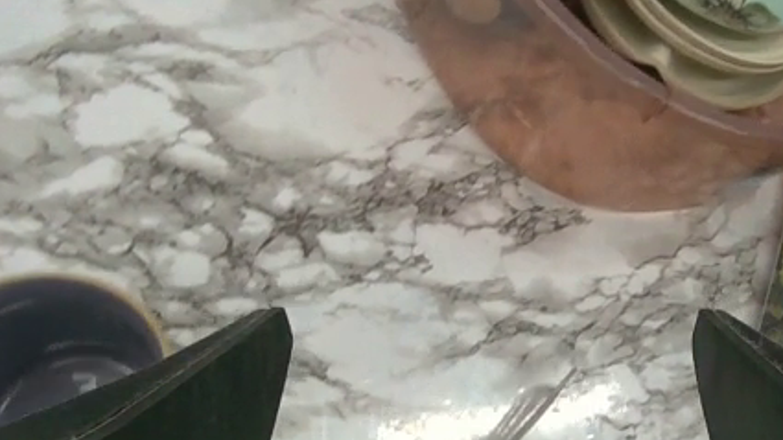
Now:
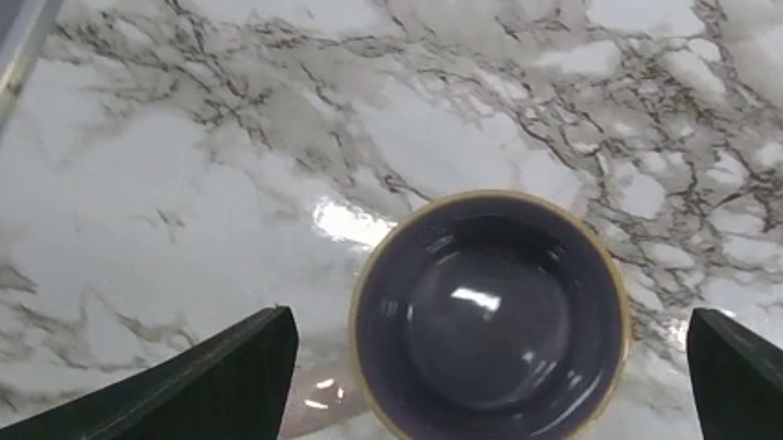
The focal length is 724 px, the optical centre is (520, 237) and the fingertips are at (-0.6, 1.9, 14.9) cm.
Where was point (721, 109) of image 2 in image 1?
[230, 178]
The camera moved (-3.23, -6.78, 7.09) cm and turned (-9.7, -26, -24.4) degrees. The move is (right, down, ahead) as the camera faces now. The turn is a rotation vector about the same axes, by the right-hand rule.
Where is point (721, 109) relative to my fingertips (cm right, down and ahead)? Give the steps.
In image 1: (230, 178)
Lens distortion: small
With the camera's turn undone = (230, 178) rotated by (9.7, 26, 24.4) degrees = (634, 16)
Disparity in y = 16 − 109 = -93 px
Pixels from centre = 16 − 237 = -221 px
Depth = (focal length × move down − pixels from centre × move ahead) / disparity = (724 × (-6.78) − (-221) × 7.09) / (-93) = (-4908.72 − (-1566.89)) / (-93) = -3341.83 / (-93) = 35.9 cm
Right of the camera = (x − centre x) × depth / focal length = (721 − 520) × 35.9 / 724 = 10.0 cm
Down from the camera = (y − centre y) × depth / focal length = (109 − 237) × 35.9 / 724 = -6.3 cm
Offset = (right, down, depth) − fingertips = (10.0, -6.3, 35.9) − (-0.6, 1.9, 14.9) = (10.6, -8.2, 21.0) cm
If I closed now, would that point be between the fingertips? no
